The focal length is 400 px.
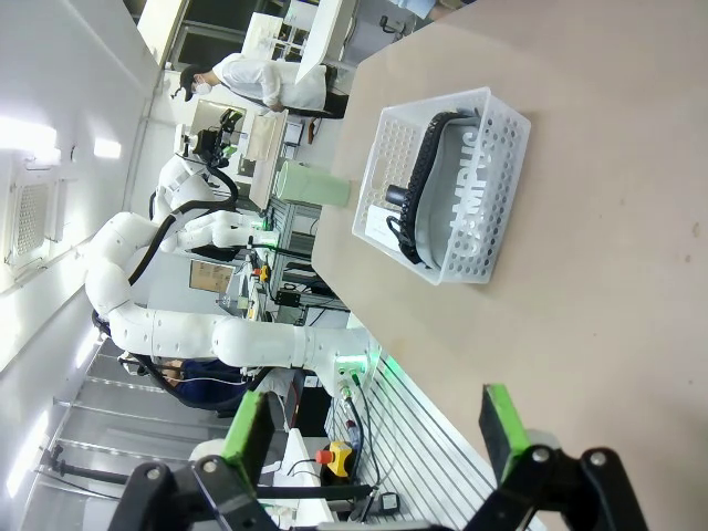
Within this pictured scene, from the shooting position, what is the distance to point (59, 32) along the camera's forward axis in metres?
1.718

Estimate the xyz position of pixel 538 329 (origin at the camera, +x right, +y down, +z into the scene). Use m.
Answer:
(0.179, 0.055, 0.360)

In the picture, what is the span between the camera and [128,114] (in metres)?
3.688

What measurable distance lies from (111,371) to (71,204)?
1.875 metres

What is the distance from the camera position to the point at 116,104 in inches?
127.50

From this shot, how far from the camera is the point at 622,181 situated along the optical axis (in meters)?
0.284

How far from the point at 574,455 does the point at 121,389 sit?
424.3 centimetres

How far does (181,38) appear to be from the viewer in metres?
4.002

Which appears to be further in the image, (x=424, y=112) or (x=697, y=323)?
(x=424, y=112)

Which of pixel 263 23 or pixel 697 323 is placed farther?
pixel 263 23

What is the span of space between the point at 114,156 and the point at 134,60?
104.9 centimetres

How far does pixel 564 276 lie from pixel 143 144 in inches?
206.16

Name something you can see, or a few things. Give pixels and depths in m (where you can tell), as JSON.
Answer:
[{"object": "grey pouch", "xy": [462, 199]}, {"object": "white basket", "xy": [503, 144], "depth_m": 0.391}, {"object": "pale green cup", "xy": [315, 183], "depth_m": 0.908}]

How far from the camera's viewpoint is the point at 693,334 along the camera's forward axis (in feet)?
0.688

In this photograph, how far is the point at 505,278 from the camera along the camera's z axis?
0.416 metres

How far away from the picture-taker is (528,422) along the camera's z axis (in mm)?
347

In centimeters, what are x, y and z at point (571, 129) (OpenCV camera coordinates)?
(21.8, -14.4, 34.4)

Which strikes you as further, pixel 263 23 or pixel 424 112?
pixel 263 23
